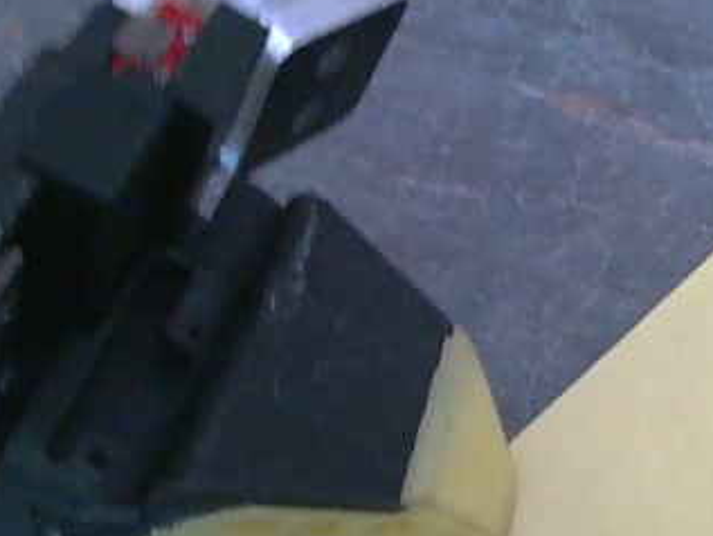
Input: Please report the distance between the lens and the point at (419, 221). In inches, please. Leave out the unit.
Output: 10.7
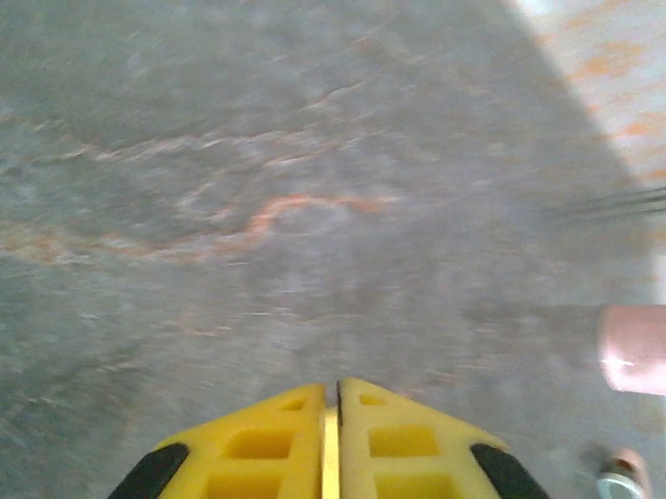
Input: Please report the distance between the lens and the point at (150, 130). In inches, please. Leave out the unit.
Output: 5.5
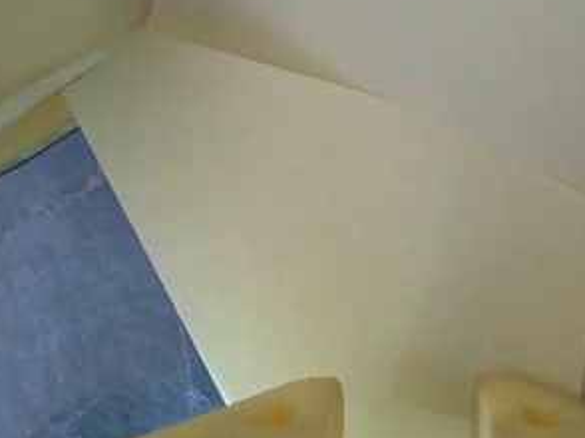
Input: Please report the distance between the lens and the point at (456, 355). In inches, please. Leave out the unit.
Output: 3.7
